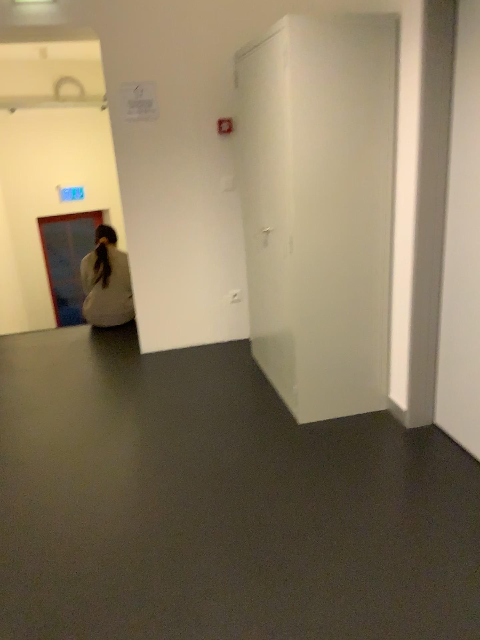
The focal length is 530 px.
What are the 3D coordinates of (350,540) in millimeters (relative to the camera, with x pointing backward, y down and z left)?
(-1966, 839, -411)

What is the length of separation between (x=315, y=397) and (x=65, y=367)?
1886 mm

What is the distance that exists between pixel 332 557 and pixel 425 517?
431mm

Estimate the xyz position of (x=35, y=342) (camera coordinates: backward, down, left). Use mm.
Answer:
(-4312, 239, 1653)

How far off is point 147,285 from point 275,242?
135 centimetres

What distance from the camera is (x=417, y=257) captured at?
7.94 ft

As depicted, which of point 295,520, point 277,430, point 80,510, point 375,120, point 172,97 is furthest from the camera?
point 172,97

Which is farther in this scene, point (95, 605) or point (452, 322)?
point (452, 322)

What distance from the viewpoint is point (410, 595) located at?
1.73 m

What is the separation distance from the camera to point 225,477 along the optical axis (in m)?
2.39

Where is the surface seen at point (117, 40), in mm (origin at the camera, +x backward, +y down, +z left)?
(-3262, -1674, 744)

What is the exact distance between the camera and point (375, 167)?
8.19 ft

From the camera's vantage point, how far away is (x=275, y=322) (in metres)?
2.85

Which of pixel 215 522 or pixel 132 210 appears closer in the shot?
pixel 215 522

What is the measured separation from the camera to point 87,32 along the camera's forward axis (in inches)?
127

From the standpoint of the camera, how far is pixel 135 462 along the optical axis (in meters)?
2.55

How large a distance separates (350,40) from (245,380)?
1.98 m

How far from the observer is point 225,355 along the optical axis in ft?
12.5

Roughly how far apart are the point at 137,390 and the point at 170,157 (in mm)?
1541

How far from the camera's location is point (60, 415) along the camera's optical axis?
3.05 m

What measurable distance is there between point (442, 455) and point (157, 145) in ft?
8.27

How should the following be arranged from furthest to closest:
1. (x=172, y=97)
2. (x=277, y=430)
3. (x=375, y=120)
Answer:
(x=172, y=97)
(x=277, y=430)
(x=375, y=120)

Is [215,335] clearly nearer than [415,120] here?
No
